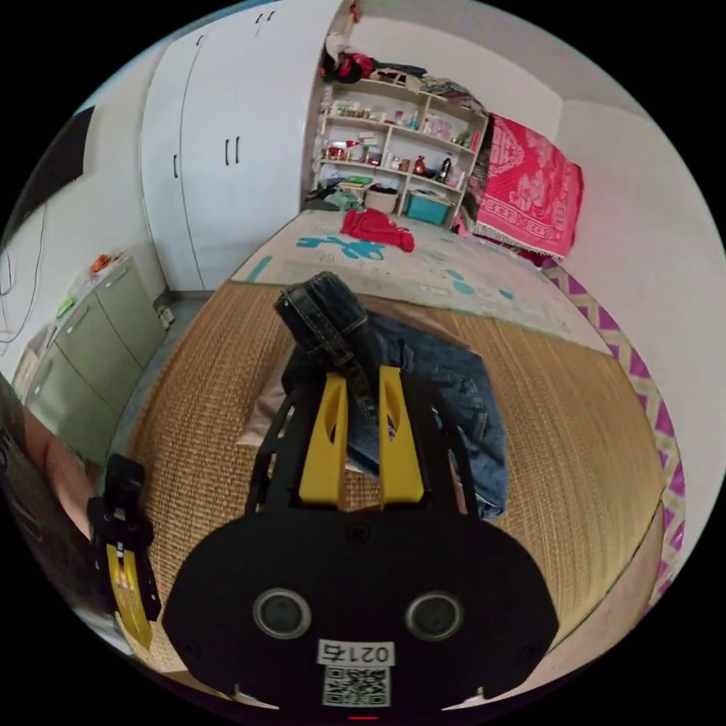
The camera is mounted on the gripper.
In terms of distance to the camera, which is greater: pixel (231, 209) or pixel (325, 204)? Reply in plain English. Pixel (325, 204) is more distant.
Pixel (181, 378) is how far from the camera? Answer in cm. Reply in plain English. Maybe 36 cm.
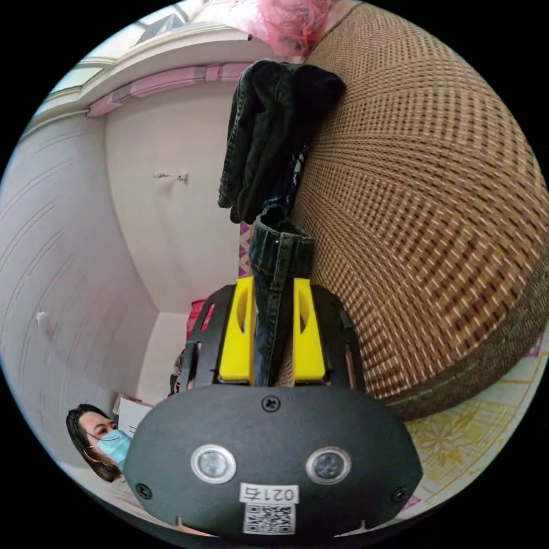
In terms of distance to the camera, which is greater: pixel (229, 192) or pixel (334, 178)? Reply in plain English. Pixel (229, 192) is more distant.
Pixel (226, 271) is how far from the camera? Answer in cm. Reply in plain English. Maybe 261 cm.
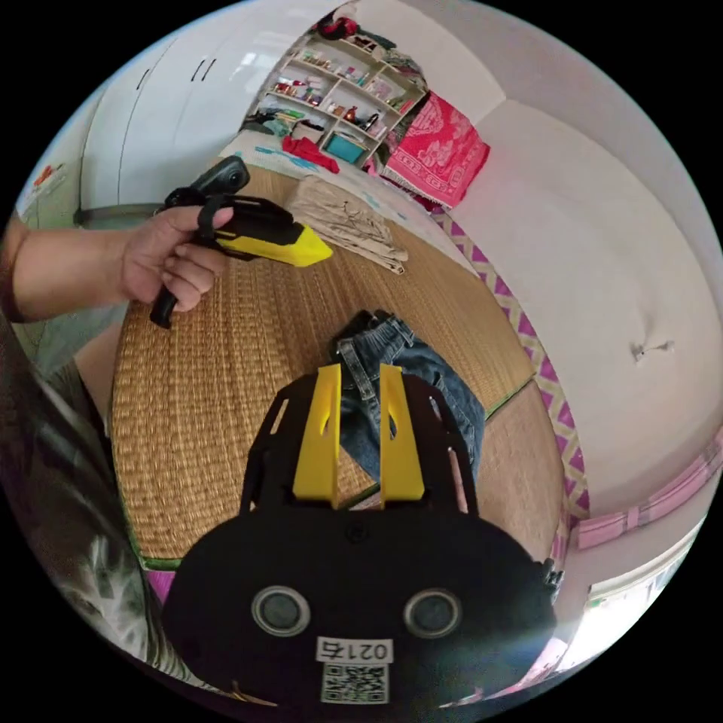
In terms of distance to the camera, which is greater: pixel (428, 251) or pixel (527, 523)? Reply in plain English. Pixel (428, 251) is more distant.
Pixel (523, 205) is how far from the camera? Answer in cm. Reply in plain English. Maybe 127 cm.
